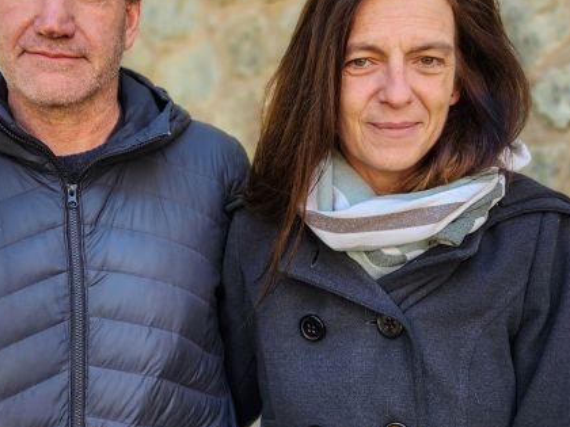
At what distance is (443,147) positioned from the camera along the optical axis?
1434 mm

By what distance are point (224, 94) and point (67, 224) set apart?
1.56 metres

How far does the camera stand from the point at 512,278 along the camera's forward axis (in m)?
1.30

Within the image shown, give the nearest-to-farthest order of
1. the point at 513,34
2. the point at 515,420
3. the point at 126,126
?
the point at 515,420 → the point at 126,126 → the point at 513,34

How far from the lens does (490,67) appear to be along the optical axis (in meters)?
1.49

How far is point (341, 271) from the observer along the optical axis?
4.57ft

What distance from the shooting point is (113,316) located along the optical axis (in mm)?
1429

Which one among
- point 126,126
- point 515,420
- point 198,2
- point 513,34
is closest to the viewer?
point 515,420

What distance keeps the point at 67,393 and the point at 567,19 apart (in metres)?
1.48

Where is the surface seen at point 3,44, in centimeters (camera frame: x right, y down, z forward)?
(-56, -34, 147)

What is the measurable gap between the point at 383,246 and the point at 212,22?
1832mm

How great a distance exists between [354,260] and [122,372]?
0.48 meters

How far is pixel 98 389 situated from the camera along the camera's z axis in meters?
1.40

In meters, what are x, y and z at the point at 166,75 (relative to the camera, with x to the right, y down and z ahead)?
(-0.50, -0.59, 3.17)

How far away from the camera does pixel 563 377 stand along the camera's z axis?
126cm

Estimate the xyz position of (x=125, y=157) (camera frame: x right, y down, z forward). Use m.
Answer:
(-0.32, -0.11, 1.50)

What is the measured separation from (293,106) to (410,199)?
0.30 meters

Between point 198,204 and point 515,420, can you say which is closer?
point 515,420

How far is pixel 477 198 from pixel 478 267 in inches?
4.7

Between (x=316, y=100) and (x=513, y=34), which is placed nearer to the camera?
(x=316, y=100)

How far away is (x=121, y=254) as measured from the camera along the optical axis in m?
1.45

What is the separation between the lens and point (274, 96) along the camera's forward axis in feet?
5.01

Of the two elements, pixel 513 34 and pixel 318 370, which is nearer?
pixel 318 370
